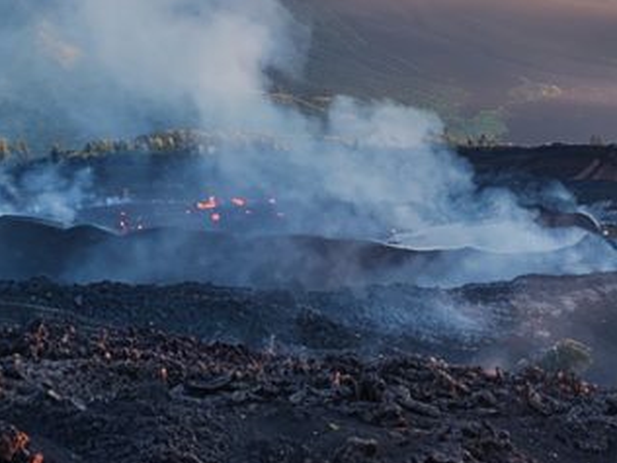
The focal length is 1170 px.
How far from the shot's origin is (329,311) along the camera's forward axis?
26996 millimetres

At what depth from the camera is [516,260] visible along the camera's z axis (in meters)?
33.4

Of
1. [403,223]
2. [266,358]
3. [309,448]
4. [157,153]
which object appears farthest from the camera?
[157,153]

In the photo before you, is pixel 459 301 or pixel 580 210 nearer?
pixel 459 301

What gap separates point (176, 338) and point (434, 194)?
27.3m

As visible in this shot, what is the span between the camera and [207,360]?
706 inches

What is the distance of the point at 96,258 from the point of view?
34.5 m

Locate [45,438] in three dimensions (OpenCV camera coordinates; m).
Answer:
(-2.33, 1.85, 10.74)

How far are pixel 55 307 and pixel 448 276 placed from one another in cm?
1131

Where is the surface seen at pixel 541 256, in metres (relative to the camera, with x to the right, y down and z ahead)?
(6.99, 0.76, 34.52)

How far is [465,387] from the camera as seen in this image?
1363 centimetres

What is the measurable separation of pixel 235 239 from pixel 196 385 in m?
22.8

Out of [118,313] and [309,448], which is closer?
[309,448]

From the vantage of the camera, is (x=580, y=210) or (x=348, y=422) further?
(x=580, y=210)

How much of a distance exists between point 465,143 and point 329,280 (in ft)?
107

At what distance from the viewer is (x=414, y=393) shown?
13.1 metres

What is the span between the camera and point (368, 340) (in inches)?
991

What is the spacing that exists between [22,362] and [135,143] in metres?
53.2

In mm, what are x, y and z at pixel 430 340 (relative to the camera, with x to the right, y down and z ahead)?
(2663, 2354, 25210)

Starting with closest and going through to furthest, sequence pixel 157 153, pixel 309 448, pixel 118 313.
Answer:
pixel 309 448 < pixel 118 313 < pixel 157 153

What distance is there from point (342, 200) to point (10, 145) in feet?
137

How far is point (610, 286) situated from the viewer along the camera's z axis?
28.1m

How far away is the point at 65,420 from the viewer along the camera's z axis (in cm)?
1106
